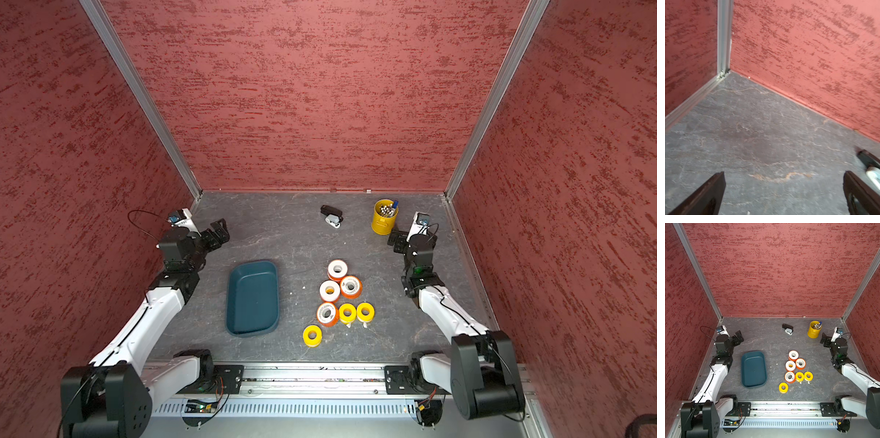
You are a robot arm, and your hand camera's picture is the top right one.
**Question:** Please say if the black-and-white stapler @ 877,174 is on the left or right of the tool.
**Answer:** Right

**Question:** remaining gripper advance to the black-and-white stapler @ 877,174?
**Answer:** 198mm

